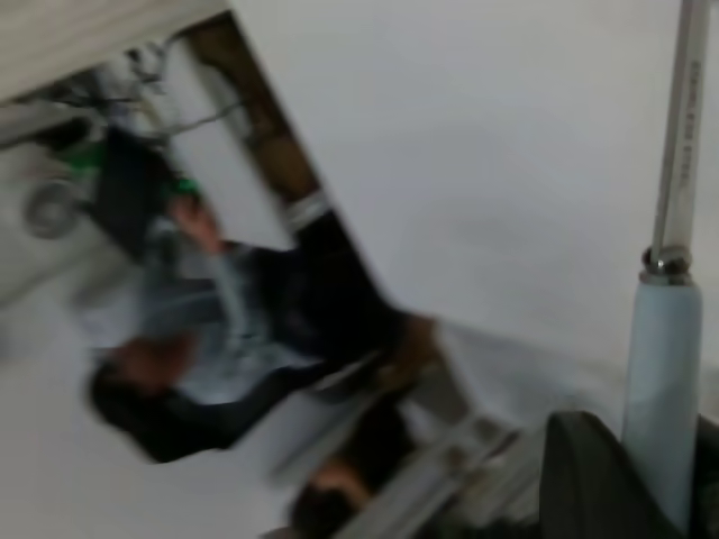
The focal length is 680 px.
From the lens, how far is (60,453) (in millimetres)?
2938

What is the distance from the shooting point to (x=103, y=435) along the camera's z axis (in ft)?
9.849

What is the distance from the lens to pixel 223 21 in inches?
44.74

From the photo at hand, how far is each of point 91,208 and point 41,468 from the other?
61.96 inches

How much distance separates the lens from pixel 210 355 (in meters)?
2.033

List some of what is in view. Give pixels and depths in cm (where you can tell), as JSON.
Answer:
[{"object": "blurred person", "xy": [190, 347], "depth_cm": 202.6}, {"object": "blue spoon", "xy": [664, 359]}]

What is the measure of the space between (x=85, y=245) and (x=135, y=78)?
5.584ft

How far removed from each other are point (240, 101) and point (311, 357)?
92.5 cm

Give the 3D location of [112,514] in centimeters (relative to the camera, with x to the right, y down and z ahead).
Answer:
(-107.0, 106.5, 306.4)

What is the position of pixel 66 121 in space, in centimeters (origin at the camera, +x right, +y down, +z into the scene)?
(-66.5, -35.7, 159.8)

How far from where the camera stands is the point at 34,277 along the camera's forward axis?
2.850 meters

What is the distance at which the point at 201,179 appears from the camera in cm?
146.4

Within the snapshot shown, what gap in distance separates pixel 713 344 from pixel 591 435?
43.8 cm

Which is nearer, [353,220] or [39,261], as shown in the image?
[353,220]

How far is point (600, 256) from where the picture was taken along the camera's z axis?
52.9 centimetres

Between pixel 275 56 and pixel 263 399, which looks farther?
pixel 263 399

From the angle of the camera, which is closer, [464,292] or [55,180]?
[464,292]

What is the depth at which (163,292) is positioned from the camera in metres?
2.132
